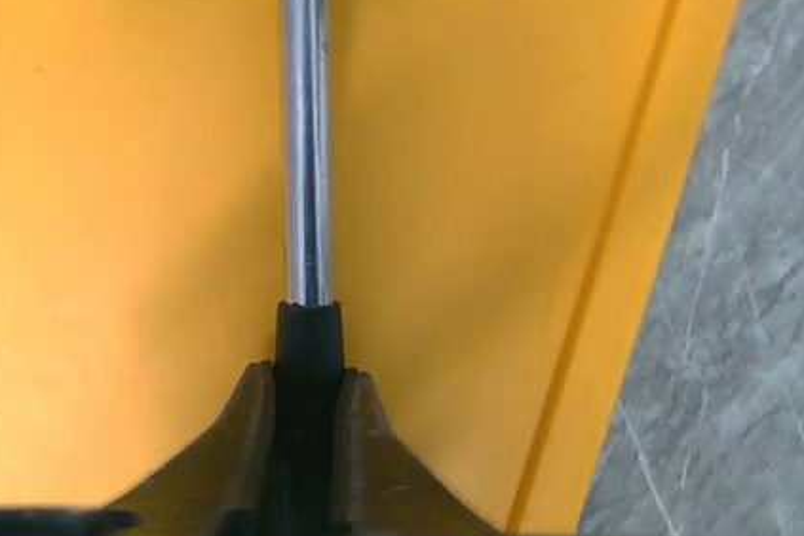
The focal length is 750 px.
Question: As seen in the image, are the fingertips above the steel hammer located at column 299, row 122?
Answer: no

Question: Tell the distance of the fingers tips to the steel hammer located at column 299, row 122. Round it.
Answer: ~2 in

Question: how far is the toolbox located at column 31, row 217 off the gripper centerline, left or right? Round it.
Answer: left by 2 in

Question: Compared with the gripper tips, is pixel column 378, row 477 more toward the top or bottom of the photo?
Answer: bottom

